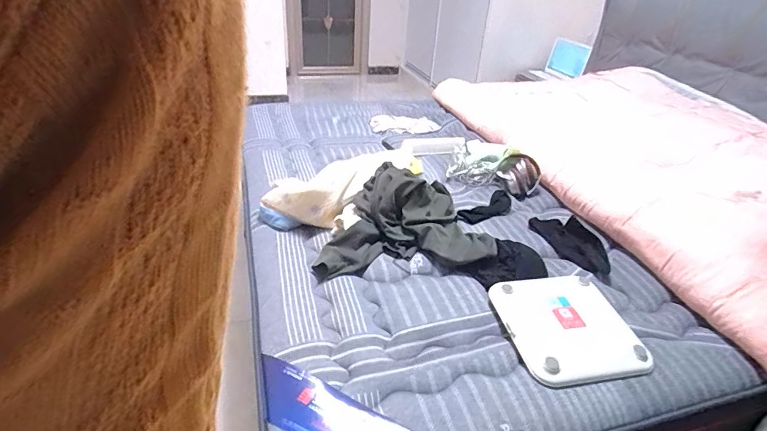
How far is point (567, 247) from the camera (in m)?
1.107
